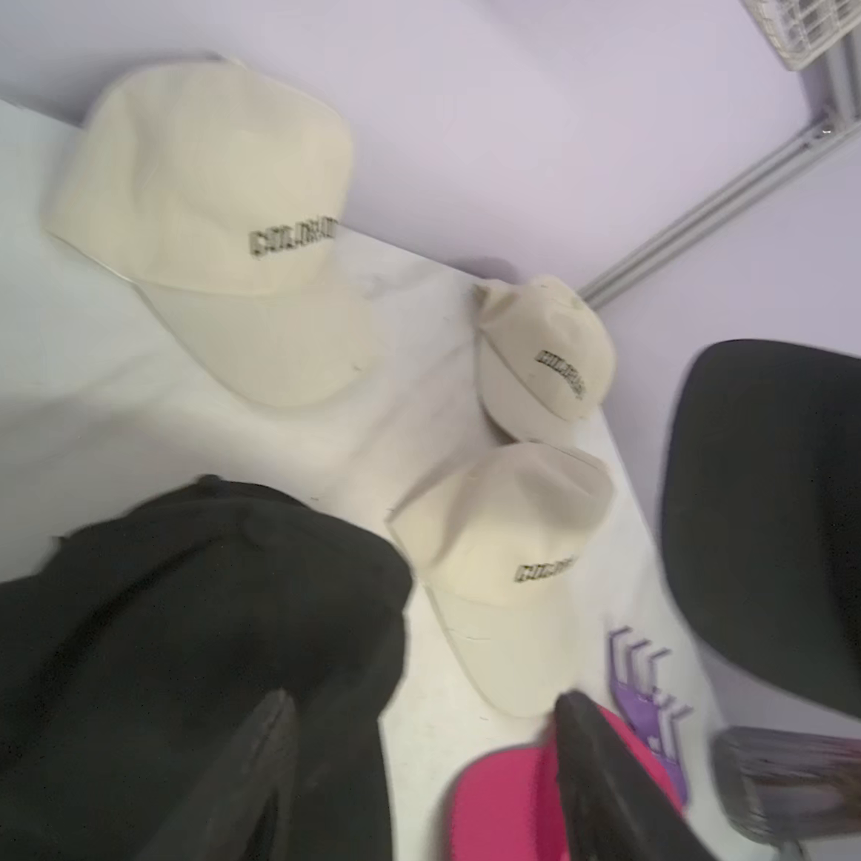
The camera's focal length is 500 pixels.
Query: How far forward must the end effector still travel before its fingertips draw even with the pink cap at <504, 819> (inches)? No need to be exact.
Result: about 5 in
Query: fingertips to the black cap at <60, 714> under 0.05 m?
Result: no
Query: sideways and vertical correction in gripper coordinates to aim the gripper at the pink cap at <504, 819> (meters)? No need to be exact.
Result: 0.05 m to the right, 0.27 m down
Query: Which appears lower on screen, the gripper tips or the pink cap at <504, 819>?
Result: the pink cap at <504, 819>
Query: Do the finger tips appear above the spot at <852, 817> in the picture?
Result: yes
